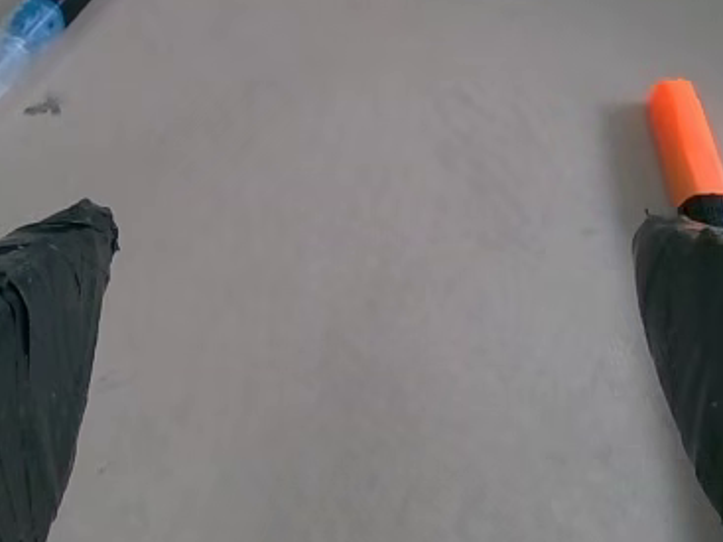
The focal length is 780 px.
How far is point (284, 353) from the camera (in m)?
0.150
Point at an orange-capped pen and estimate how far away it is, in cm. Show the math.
Location: (688, 148)
Endpoints: (663, 165), (718, 152)
Span in pixels = sqrt((718 - 663)**2 + (165 - 152)**2) = 57 px
True span ~ 1.2 cm
Depth = focal length * true span / span in pixels = 780 * 1.2 / 57 = 16.4 cm
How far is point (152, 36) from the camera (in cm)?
18.6
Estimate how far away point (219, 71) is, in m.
0.182
